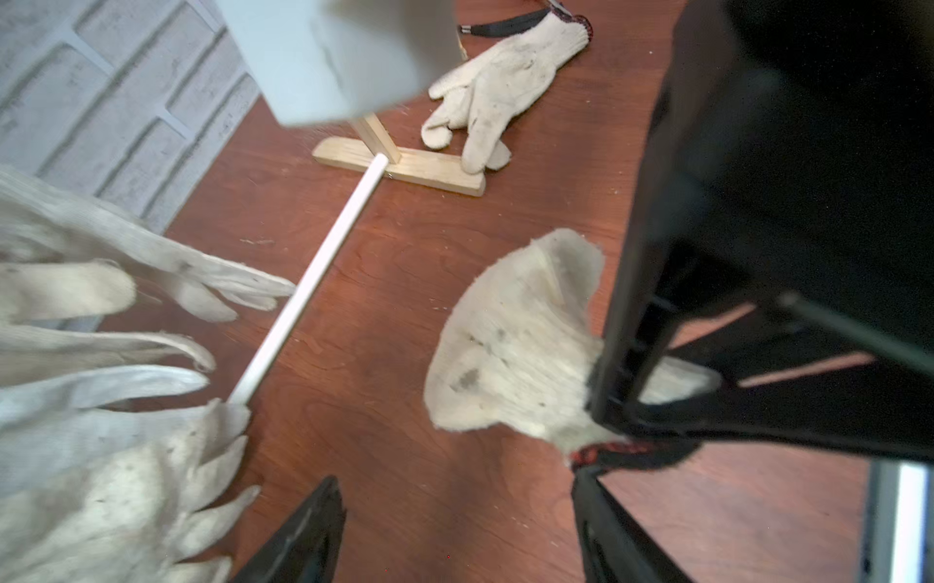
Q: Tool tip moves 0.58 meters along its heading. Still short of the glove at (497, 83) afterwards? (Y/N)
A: N
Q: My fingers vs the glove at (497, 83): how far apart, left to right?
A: right by 3.8 centimeters
